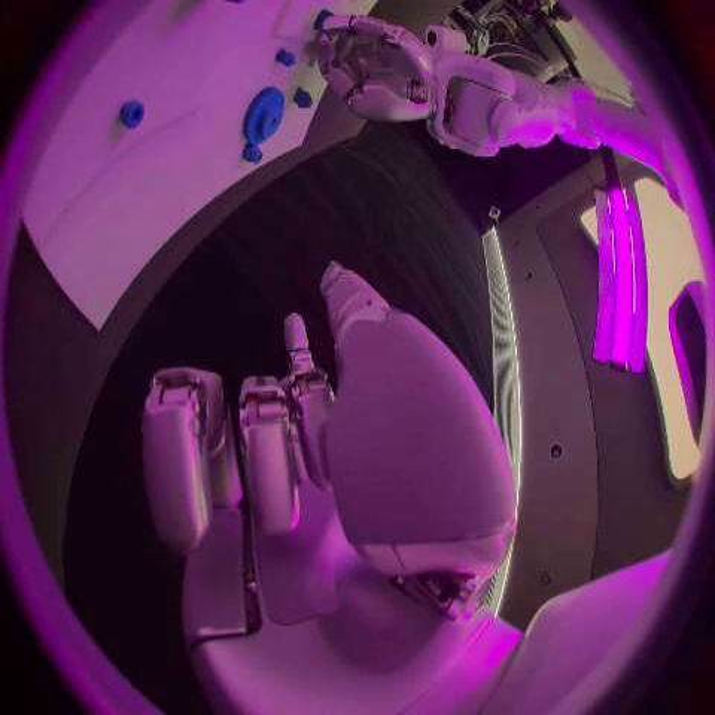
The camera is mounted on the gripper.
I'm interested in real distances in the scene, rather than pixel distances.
Q: Between point (215, 161) and point (447, 161), how far is it? Answer in a sentence.
A: A straight line from point (447, 161) to point (215, 161) would be 286.8cm long.
Q: Point (276, 164) further away than point (225, 198)? (Y/N)
A: Y
Q: Need the closer of point (215, 161) and point (264, 152) to the camera. Answer in a sentence.
A: Depth-wise, of point (215, 161) and point (264, 152), the nearer is point (215, 161).
Q: What's the depth of point (447, 161) in this frame? Answer in a sentence.
A: The depth of point (447, 161) is 190.5cm.
